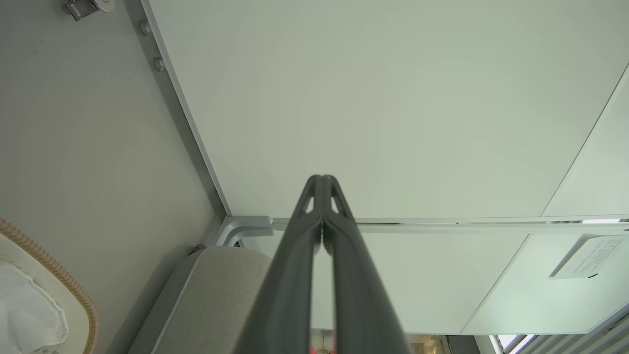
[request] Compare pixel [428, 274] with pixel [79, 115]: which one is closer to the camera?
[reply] pixel [79, 115]
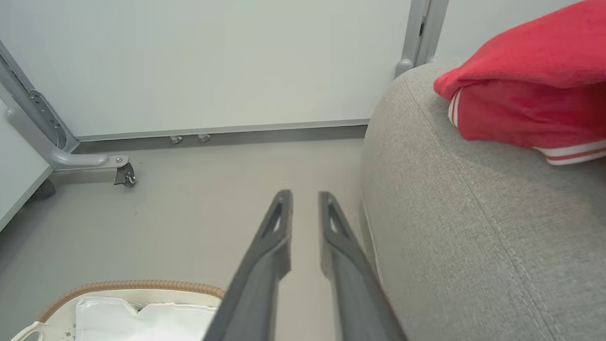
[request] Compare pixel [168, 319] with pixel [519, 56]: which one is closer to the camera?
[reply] pixel [519, 56]
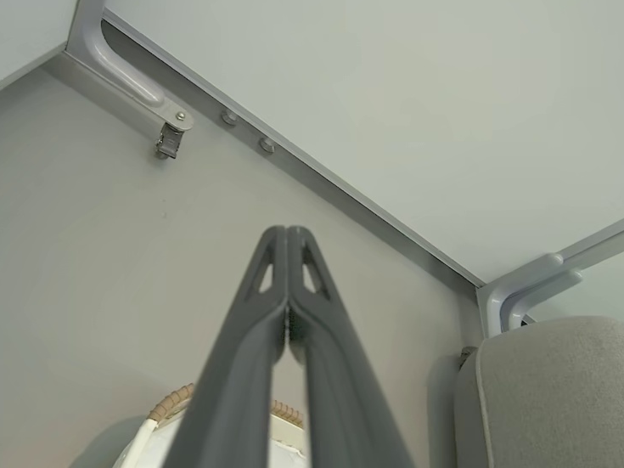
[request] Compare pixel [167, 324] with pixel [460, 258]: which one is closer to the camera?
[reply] pixel [167, 324]
